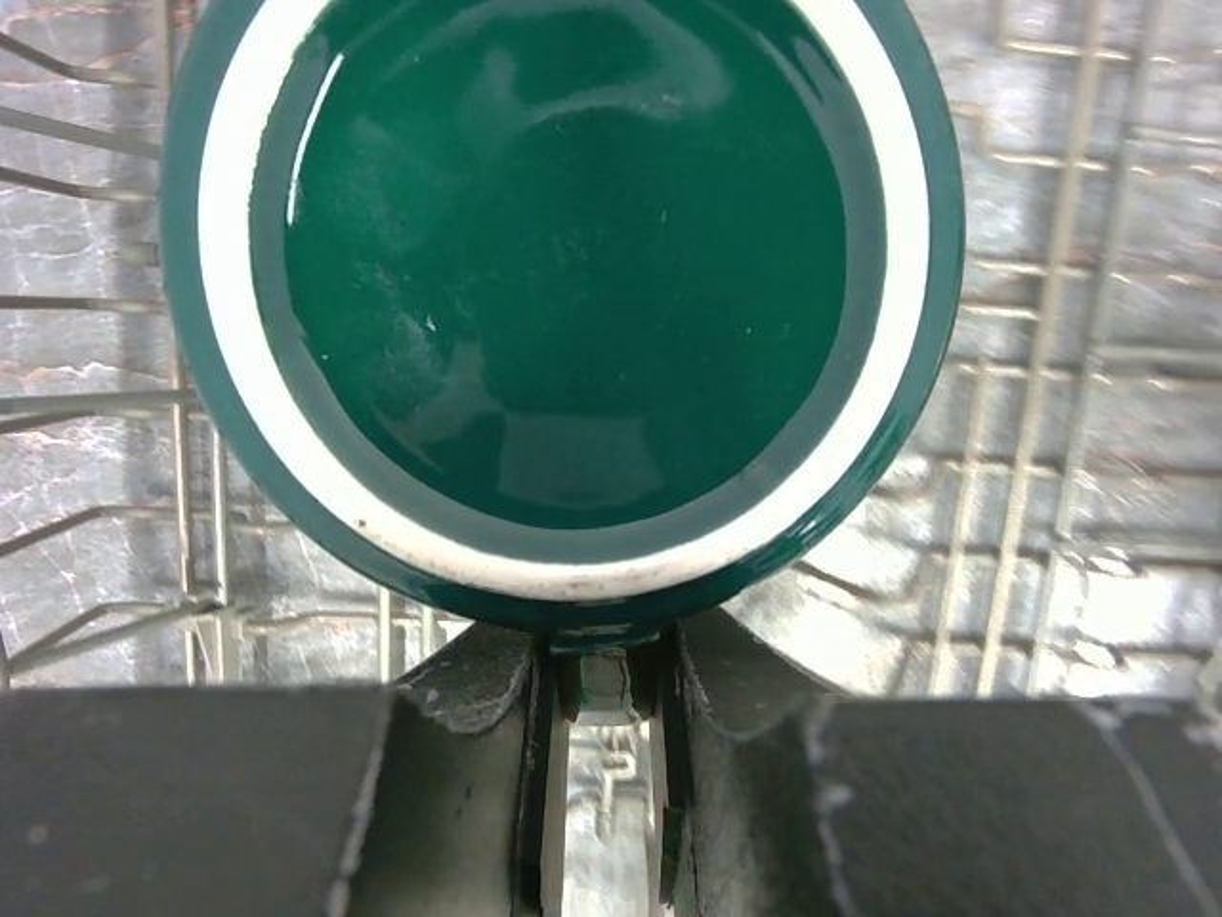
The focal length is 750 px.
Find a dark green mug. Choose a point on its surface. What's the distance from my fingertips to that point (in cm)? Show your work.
Where the fingertips would meet: at (613, 554), depth: about 14.9 cm
Dark green mug: at (566, 295), depth: about 9.1 cm
Forward = object depth - fingertip depth = 9.1 - 14.9 = -5.8 cm
Right of the fingertips: about -0.5 cm
Down from the fingertips: about -3.9 cm
Distance = sqrt(forward^2 + right^2 + down^2) = sqrt((-5.8)^2 + (-0.5)^2 + (-3.9)^2) = 7.0 cm
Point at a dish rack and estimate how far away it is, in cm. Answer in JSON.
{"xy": [1033, 553], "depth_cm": 23.1}
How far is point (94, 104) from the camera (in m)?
0.201
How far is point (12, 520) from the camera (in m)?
0.221
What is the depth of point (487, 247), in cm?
8.9
